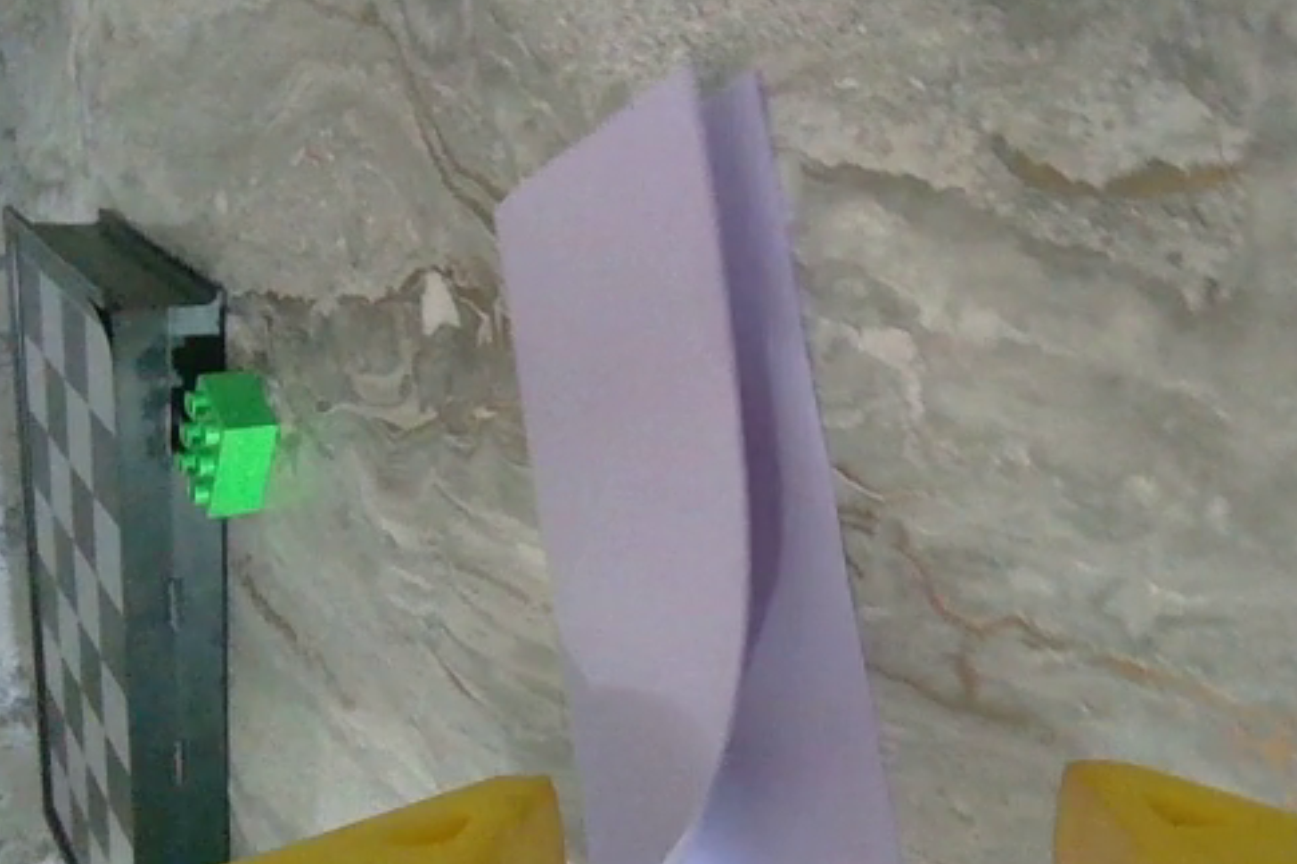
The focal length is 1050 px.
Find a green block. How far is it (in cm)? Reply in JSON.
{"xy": [225, 450], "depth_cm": 38.8}
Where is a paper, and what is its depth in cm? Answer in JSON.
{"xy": [744, 849], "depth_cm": 22.8}
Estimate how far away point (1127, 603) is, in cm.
15.7
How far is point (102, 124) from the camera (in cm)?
52.3
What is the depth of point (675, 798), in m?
0.242
